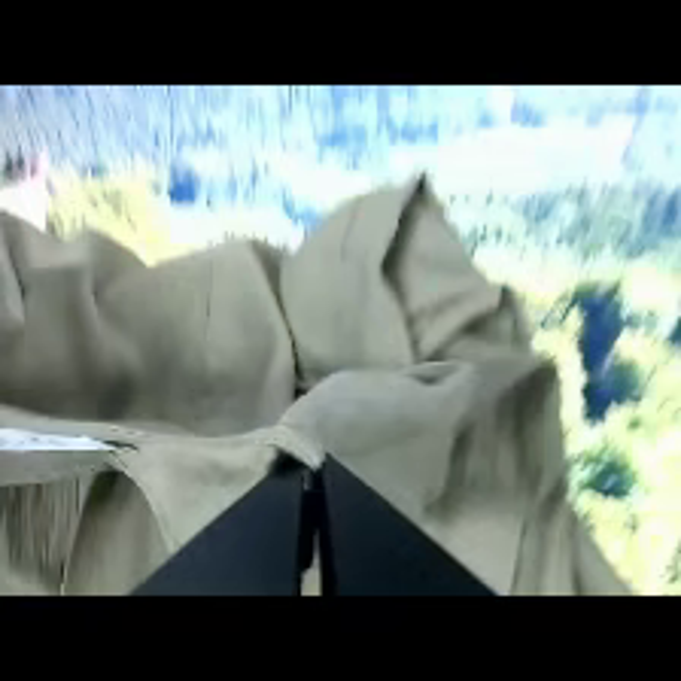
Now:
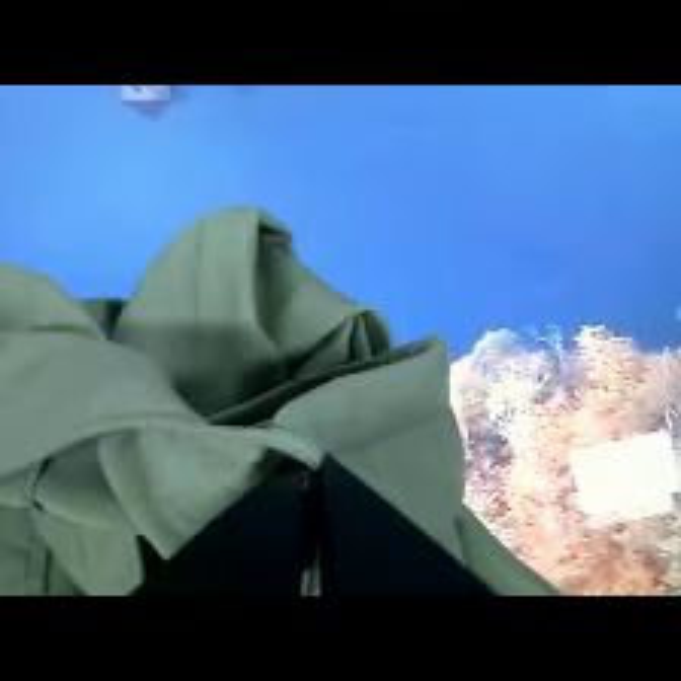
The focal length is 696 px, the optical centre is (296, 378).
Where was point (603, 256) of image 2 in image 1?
out of view
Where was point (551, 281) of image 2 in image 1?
out of view
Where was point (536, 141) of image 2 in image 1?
out of view
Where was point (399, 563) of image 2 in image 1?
on the gripper
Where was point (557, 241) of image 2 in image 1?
out of view
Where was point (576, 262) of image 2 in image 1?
out of view
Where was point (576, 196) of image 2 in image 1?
out of view
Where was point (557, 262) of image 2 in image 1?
out of view
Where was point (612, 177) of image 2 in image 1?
out of view
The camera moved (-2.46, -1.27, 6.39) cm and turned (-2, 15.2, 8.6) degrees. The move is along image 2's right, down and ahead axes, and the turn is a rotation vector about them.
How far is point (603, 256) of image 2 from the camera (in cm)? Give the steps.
In image 1: out of view, so can't triangulate
Depth by eye ≈ 39.0 cm
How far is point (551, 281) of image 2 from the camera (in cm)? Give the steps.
In image 1: out of view, so can't triangulate
Depth by eye ≈ 38.9 cm
